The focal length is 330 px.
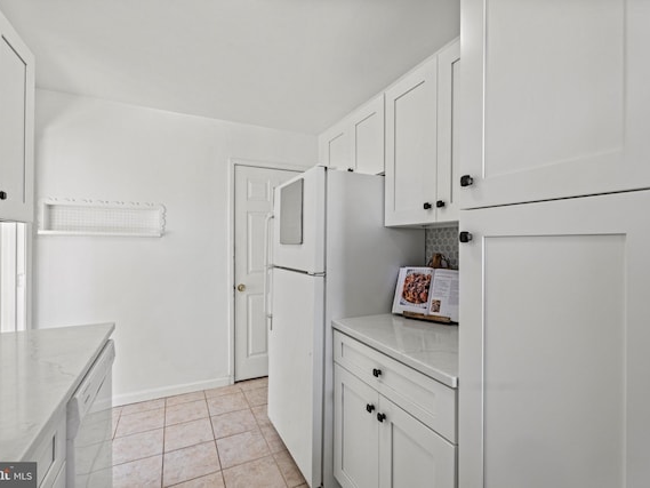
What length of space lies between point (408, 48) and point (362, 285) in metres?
1.31

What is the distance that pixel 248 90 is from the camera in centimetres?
232

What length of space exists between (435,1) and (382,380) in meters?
1.64

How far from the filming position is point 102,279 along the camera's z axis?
2.50 m

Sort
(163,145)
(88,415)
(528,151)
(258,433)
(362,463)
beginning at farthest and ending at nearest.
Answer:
(163,145), (258,433), (362,463), (88,415), (528,151)

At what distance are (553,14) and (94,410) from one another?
5.85ft

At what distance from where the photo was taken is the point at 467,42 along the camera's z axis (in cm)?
96

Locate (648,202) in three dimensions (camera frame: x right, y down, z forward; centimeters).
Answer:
(59, -8, 62)

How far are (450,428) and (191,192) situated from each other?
249 cm

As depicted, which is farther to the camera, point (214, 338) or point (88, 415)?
point (214, 338)

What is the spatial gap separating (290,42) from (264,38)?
0.45 ft

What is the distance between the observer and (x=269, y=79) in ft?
7.10

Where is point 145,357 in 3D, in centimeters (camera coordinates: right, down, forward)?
(-142, 90, 264)

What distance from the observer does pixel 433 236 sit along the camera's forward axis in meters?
2.03

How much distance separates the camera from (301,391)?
5.86 ft

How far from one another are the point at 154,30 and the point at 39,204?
1.52 m

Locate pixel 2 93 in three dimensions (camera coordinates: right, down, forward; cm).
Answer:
(-112, -52, 116)

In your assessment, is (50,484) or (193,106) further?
(193,106)

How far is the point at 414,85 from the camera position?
5.60 feet

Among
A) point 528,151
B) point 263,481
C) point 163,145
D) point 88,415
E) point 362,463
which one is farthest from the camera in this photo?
point 163,145

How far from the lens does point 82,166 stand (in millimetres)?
2435

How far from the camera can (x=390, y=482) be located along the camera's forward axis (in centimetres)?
131

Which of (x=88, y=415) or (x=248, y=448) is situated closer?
(x=88, y=415)
